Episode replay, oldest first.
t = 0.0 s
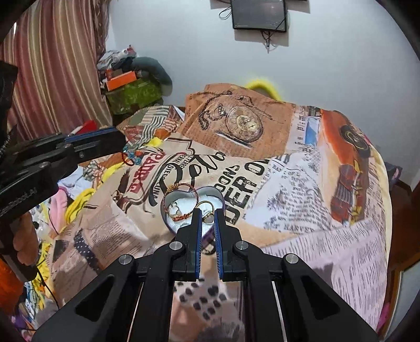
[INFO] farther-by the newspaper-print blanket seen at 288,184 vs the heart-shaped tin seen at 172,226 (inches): 2.0
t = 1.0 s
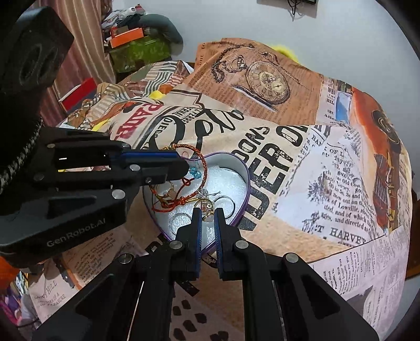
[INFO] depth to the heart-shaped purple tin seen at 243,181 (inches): 5.7
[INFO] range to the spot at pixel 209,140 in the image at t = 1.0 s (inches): 7.6
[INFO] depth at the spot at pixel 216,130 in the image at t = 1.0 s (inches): 9.1
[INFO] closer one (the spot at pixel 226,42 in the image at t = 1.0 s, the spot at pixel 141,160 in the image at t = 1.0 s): spot at pixel 141,160 in the image at t = 1.0 s
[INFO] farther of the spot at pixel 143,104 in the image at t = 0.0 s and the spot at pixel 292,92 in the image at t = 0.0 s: spot at pixel 143,104 in the image at t = 0.0 s
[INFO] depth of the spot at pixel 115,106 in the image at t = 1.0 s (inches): 23.2
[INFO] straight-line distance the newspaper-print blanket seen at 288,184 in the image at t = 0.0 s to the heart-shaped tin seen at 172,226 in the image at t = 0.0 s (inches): 8.8
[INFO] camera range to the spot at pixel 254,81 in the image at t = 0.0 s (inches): 43.9
